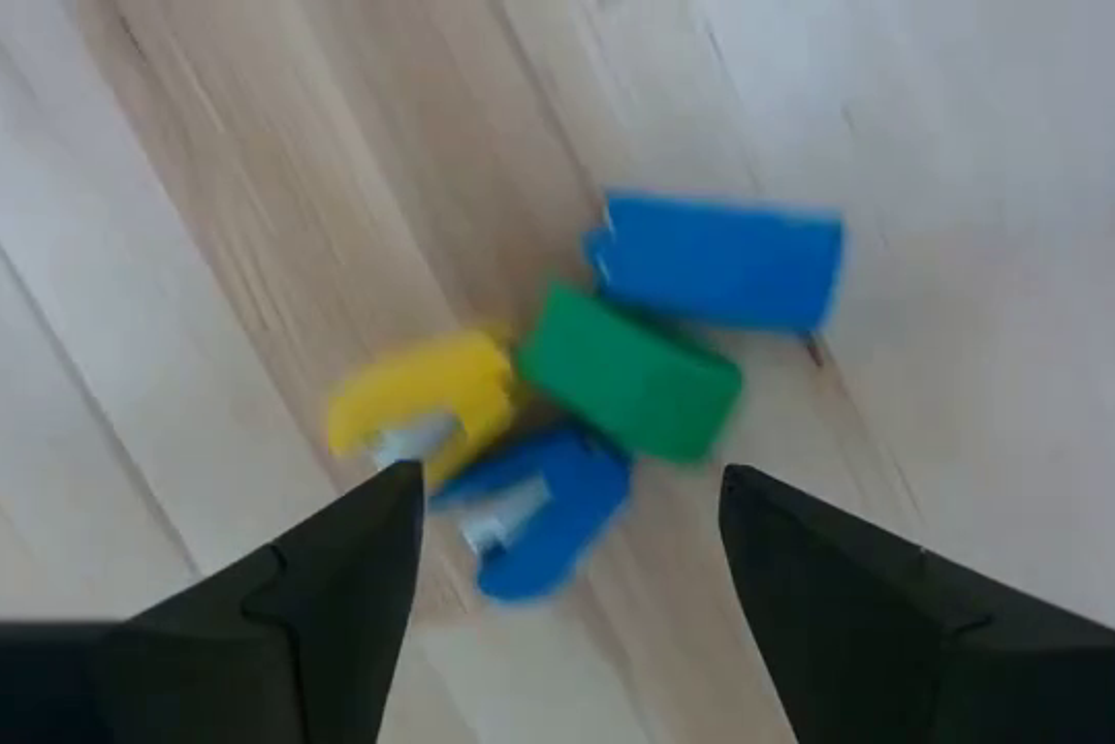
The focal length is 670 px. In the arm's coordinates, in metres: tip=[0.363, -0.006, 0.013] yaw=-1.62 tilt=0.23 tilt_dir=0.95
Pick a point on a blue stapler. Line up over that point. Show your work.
Blue stapler: pixel (717, 261)
Where the gripper would land: (581, 467)
Offset right in the picture ≈ 0.019 m
Offset up in the picture ≈ 0.036 m
Picture right, in the arm's axes = (cos(yaw), sin(yaw)) = (cos(-1.62), sin(-1.62)) = (-0.049, -0.999)
Picture up, in the arm's axes = (-sin(yaw), cos(yaw)) = (0.999, -0.049)
Move = offset right × picture right + offset up × picture up = 0.019 × (-0.049, -0.999) + 0.036 × (0.999, -0.049) = (0.035, -0.021) m
Goal = tip + move = (0.363, -0.006) + (0.035, -0.021) = (0.398, -0.027) m
Length of the move = √(0.035² + (-0.021)²) = 0.041 m
Lined up before the move (within 0.02 m)? 0.041 ≥ 0.02, so no
